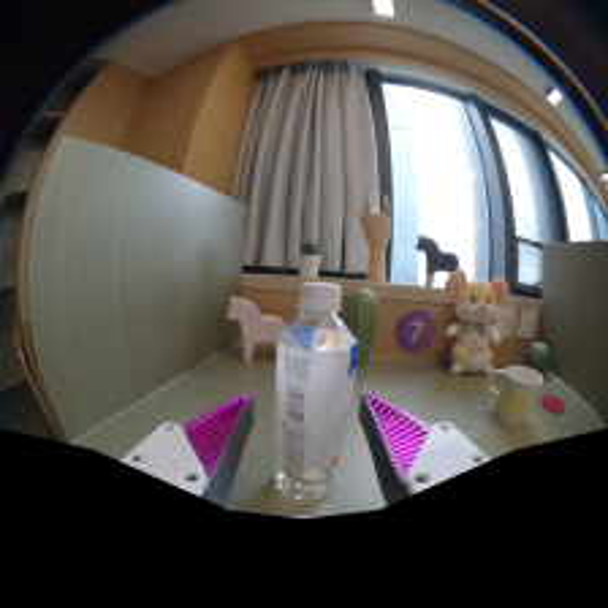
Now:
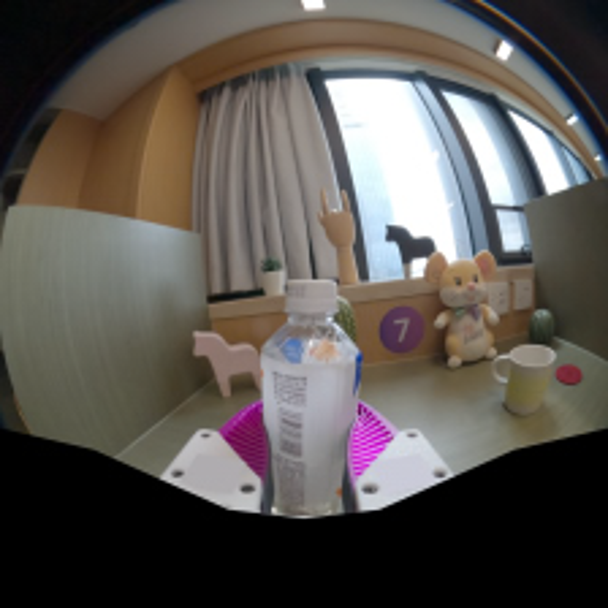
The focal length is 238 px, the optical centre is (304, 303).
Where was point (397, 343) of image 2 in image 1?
[409, 342]
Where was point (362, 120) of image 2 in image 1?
[408, 126]
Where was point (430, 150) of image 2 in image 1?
[468, 170]
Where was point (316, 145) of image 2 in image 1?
[365, 144]
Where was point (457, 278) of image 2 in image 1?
[473, 296]
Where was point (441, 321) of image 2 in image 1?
[451, 331]
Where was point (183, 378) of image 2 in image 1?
[208, 338]
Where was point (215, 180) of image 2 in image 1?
[263, 157]
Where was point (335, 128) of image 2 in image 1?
[384, 132]
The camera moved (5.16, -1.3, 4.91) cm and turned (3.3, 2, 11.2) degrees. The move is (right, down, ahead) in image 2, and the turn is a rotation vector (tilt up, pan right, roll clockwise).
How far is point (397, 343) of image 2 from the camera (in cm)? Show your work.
In image 1: (409, 342)
Lens distortion: too large to triangulate
Depth by eye ≈ 54.6 cm
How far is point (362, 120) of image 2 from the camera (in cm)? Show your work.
In image 1: (408, 126)
Lens distortion: too large to triangulate
Depth by eye ≈ 105.6 cm
